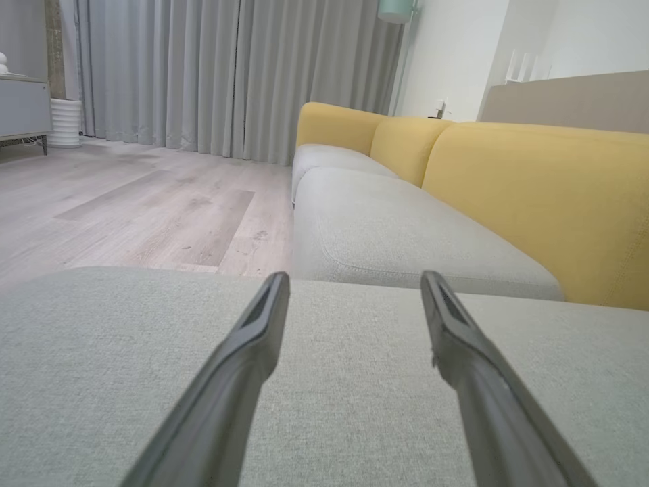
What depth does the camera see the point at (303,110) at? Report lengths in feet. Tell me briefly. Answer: I'd estimate 9.1 ft.
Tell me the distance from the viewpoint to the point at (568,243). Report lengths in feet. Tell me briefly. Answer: Estimated at 2.4 ft.
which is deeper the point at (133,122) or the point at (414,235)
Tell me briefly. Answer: The point at (133,122) sits farther back.
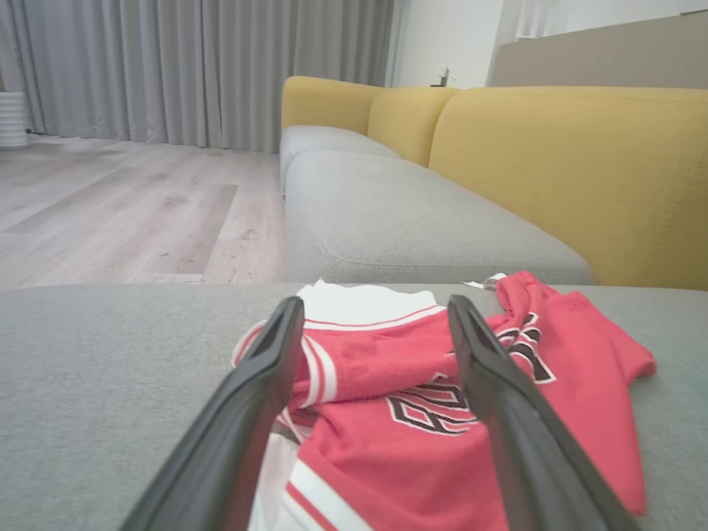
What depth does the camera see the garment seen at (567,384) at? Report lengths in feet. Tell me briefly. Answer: I'd estimate 0.8 ft.
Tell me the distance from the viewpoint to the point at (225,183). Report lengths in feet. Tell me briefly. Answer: Estimated at 7.4 ft.
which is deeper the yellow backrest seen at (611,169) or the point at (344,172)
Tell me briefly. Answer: The point at (344,172) sits farther back.
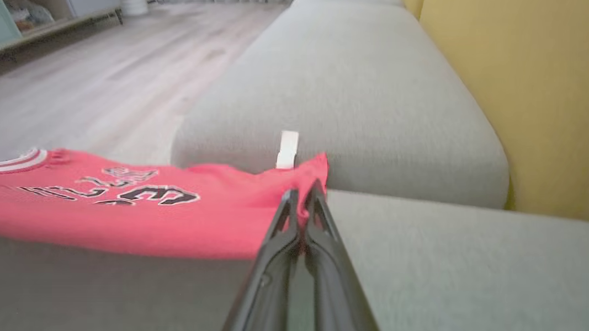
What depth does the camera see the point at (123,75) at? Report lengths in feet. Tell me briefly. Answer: I'd estimate 5.1 ft.
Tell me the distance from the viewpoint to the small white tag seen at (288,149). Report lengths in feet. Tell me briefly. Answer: Estimated at 1.3 ft.
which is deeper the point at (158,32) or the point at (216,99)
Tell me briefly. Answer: The point at (158,32) sits farther back.
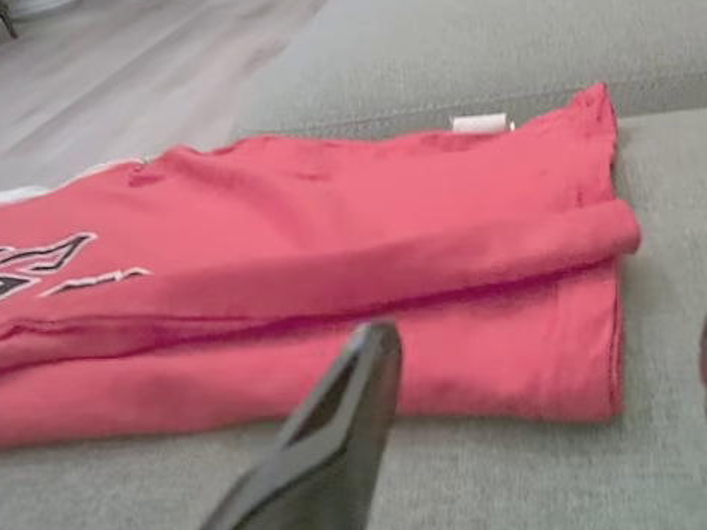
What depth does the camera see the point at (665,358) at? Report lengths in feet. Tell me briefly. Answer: I'd estimate 0.6 ft.
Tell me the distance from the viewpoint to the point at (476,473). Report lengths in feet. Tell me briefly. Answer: Estimated at 0.6 ft.
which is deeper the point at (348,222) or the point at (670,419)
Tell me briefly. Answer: The point at (348,222) sits farther back.
